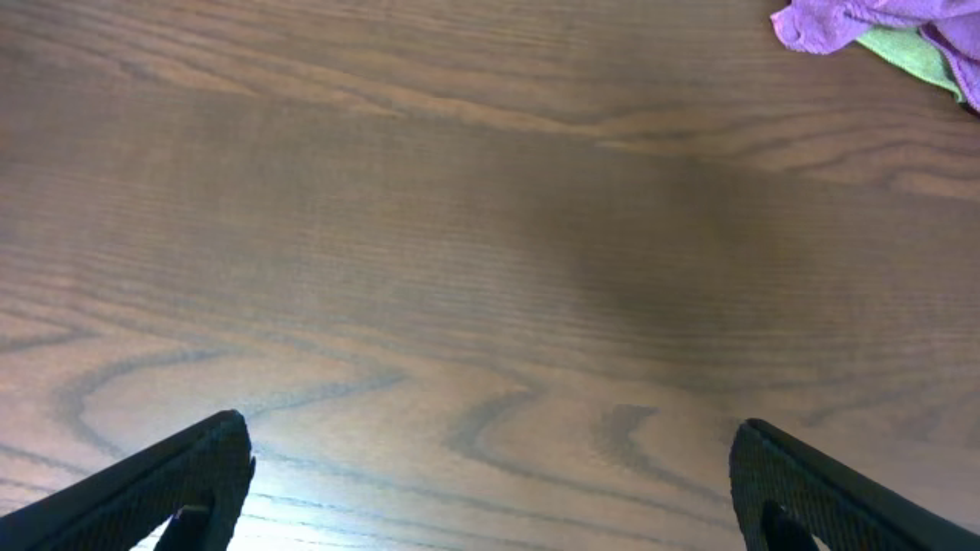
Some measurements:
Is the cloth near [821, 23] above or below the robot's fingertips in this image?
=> above
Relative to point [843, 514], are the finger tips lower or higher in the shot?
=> higher
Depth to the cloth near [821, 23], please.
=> 37.8 cm
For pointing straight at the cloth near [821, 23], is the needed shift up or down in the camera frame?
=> up
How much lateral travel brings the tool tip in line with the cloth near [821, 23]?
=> right: 25.6 cm
